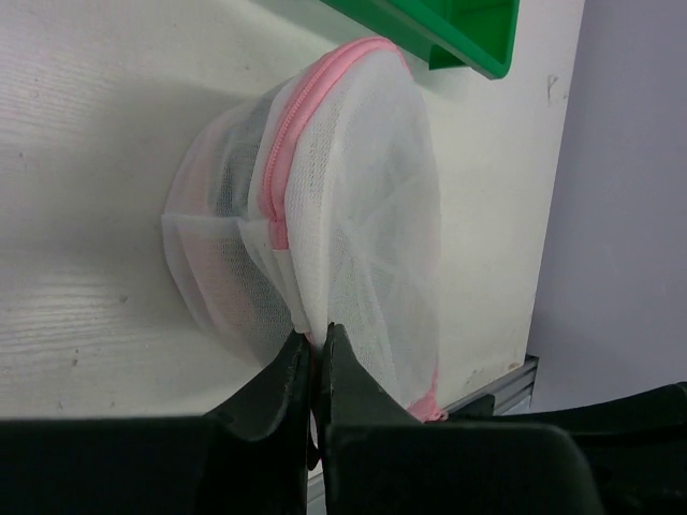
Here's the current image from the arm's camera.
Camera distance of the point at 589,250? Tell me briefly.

The estimated depth of the point at 589,250 from the camera is 70.3 centimetres.

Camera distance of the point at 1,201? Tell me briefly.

The estimated depth of the point at 1,201 from the camera is 17.0 centimetres.

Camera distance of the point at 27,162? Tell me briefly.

The estimated depth of the point at 27,162 from the camera is 17.4 centimetres.

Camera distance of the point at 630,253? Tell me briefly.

The estimated depth of the point at 630,253 from the camera is 66.6 centimetres.

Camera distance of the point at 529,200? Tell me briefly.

The estimated depth of the point at 529,200 from the camera is 62.0 centimetres.

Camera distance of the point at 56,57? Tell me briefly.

The estimated depth of the point at 56,57 from the camera is 17.6 centimetres.

